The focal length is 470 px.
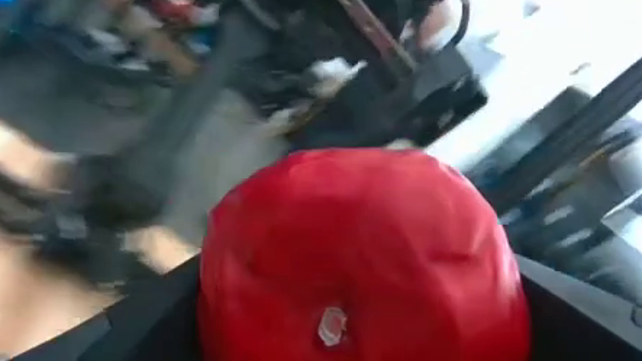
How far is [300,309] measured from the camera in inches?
3.10

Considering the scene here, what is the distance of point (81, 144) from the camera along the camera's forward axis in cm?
211.4

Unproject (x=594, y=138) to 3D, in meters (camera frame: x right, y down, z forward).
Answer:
(0.347, -0.053, 0.597)

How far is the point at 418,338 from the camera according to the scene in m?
0.075

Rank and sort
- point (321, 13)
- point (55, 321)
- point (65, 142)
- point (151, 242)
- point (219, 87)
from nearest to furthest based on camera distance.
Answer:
point (321, 13) < point (55, 321) < point (219, 87) < point (151, 242) < point (65, 142)

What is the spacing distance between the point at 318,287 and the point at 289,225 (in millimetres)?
12

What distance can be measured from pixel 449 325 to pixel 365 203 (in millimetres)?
24

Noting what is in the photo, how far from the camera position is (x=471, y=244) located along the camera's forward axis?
0.079 m

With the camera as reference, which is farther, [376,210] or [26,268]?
[26,268]

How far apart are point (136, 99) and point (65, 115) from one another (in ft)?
1.842

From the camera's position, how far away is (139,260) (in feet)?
2.078

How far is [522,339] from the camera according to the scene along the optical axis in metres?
0.081

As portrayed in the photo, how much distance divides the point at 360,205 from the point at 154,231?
2.384ft

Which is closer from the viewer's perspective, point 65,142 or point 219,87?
point 219,87

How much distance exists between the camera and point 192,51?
1718 mm

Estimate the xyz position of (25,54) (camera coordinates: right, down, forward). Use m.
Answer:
(-1.434, -0.612, 2.249)

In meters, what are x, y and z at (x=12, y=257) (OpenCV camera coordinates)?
(-0.343, 0.085, 0.511)

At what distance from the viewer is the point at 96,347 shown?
6.1 centimetres

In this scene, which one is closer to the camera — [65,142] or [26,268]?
[26,268]

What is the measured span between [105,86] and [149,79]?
338 millimetres

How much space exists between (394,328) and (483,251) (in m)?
0.020

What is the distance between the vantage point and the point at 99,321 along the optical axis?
70mm

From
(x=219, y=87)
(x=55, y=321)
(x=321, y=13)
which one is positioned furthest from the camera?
(x=219, y=87)
